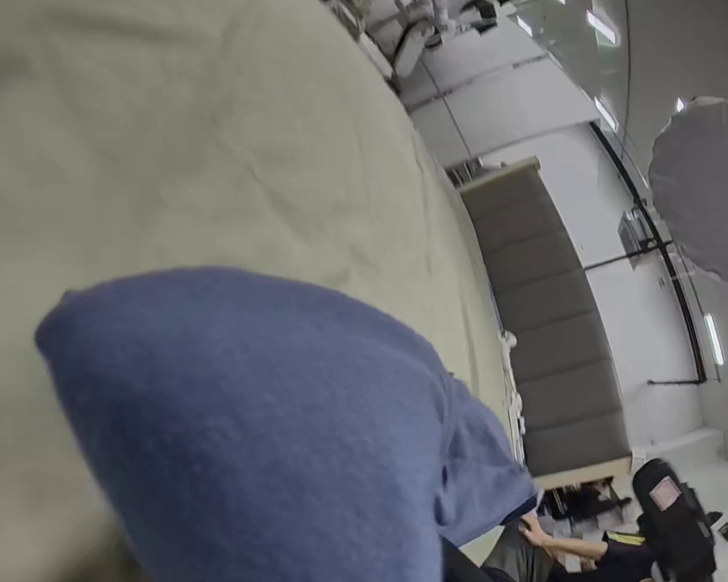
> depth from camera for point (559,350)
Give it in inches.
37.8 inches
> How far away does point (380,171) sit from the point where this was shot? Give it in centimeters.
41.5 centimeters
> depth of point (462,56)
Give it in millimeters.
3126 millimeters
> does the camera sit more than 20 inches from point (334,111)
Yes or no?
No
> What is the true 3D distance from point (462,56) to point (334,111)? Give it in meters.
3.877 meters
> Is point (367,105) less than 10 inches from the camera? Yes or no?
No
